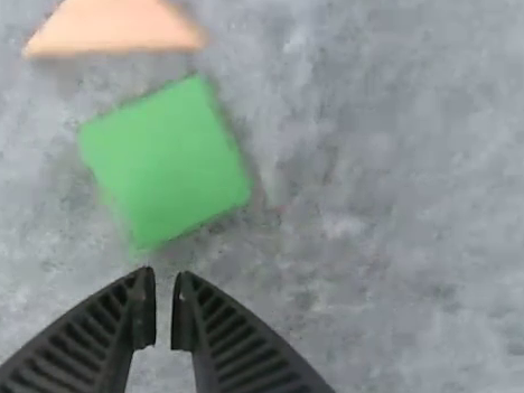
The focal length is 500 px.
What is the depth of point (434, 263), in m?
0.148
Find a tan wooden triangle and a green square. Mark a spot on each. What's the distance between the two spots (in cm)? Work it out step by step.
Tan wooden triangle: pixel (117, 11), depth: about 13.1 cm
Green square: pixel (164, 159), depth: about 13.0 cm
Gap across the image: about 4.0 cm
Depth gap = 13.1 - 13.0 = 0.1 cm
Straight-line distance = sqrt(gap across the image^2 + depth gap^2) = sqrt(4.0^2 + 0.1^2) = 4.0 cm
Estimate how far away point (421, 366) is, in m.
0.148
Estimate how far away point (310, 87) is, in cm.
14.2
